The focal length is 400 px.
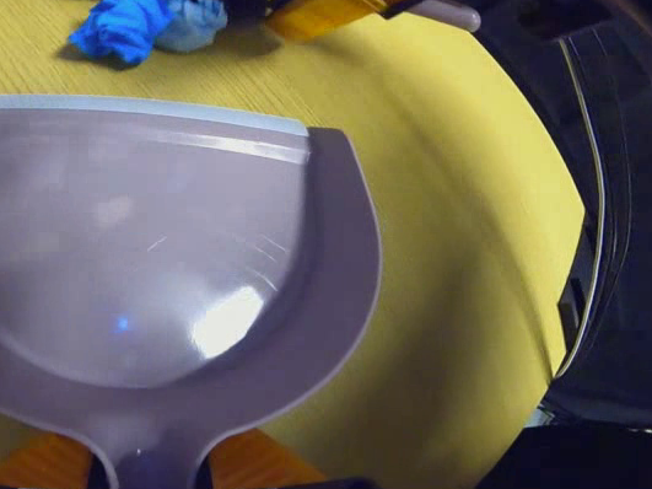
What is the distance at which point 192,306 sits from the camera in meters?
0.153

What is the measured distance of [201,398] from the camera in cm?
12.8

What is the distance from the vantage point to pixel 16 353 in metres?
0.108

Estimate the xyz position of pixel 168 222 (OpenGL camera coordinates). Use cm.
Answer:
(-6.6, 1.1, -15.7)

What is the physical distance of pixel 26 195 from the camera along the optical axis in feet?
0.410

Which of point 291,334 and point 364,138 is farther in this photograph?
point 364,138

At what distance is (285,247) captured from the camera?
0.184 meters

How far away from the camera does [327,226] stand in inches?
7.48

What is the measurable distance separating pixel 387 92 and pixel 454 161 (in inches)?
3.37

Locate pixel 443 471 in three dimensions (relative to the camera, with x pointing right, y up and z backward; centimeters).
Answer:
(12.3, -19.6, -26.9)

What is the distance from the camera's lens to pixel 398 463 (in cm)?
24.0

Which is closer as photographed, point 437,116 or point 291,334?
point 291,334

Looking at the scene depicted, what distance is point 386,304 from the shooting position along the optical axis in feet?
0.809

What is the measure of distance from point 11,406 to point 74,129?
5.25 inches

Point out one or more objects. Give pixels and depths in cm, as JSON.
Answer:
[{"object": "stiff grey plastic dustpan", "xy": [123, 238], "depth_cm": 14.5}]

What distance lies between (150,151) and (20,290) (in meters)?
0.090

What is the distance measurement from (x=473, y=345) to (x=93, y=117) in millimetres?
310

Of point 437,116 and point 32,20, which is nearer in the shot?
point 32,20
